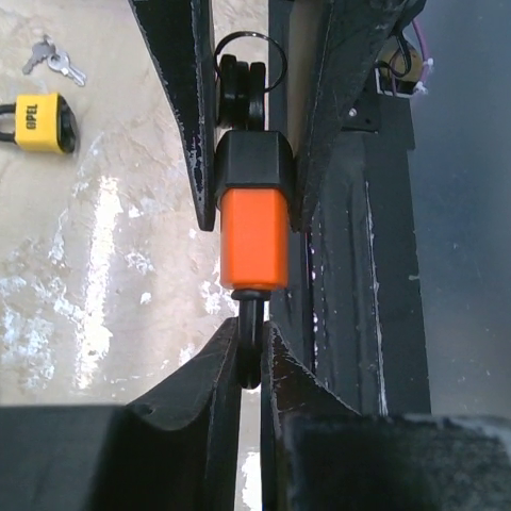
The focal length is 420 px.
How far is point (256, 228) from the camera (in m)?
0.108
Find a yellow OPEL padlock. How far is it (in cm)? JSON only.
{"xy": [45, 117], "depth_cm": 33.9}
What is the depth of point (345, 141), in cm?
43.6
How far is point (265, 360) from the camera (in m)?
0.103
